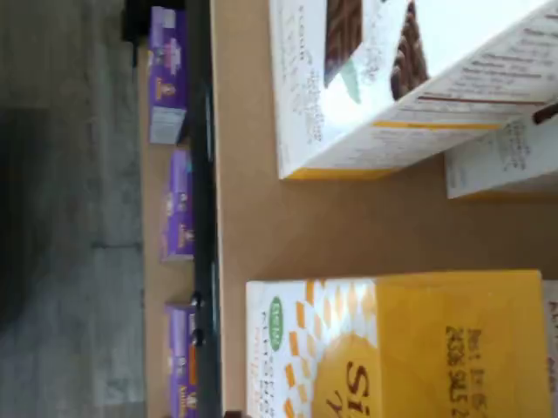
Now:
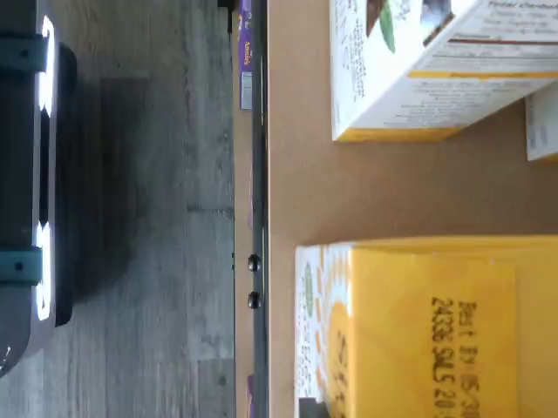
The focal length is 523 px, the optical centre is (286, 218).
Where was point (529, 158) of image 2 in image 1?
[449, 197]
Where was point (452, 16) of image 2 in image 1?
[428, 77]
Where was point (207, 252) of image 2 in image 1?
[113, 290]
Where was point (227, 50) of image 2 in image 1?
[133, 83]
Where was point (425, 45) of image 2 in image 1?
[395, 100]
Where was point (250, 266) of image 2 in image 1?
[194, 302]
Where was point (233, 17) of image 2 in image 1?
[139, 52]
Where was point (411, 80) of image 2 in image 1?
[374, 129]
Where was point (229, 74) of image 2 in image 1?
[135, 108]
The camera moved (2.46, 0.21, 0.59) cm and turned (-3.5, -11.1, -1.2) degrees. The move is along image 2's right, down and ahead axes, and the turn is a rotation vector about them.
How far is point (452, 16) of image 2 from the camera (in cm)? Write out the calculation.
Match in image 1: (428, 77)
Lens distortion: small
Without the rotation = (428, 77) rotated by (3.5, 11.1, 1.2) degrees = (552, 34)
Parallax in x = 552 − 452 = 100 px
Pixels from centre = 552 − 286 = 266 px
Depth = (focal length × move right − pixels from centre × move ahead) / parallax = (523 × 2.46 − 266 × 0.59) / 100 = (1286.58 − 156.94) / 100 = 1129.64 / 100 = 11.3 cm
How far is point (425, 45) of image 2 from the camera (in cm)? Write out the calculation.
Match in image 1: (395, 100)
Lens distortion: small
Without the rotation = (395, 100) rotated by (3.5, 11.1, 1.2) degrees = (513, 61)
Parallax in x = 513 − 425 = 88 px
Pixels from centre = 513 − 286 = 227 px
Depth = (focal length × move right − pixels from centre × move ahead) / parallax = (523 × 2.46 − 227 × 0.59) / 88 = (1286.58 − 133.93) / 88 = 1152.65 / 88 = 13.1 cm
